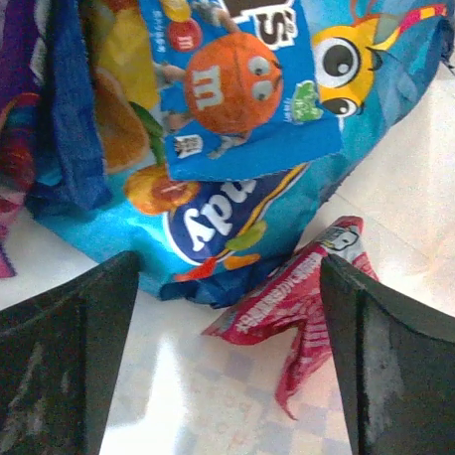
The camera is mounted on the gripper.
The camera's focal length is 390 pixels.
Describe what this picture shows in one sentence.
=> Two dark gripper fingers reach over a pale surface holding blue candy packets, including one with an orange M&M's character, and a crumpled pinkish-red wrapper.
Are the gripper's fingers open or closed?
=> Open
What about the blue packet located at (246, 127), within 100 millimetres of the jaw tips? Return a boolean.
=> True
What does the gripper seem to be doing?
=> It seems to be reaching to pick up a wrapper or packet.
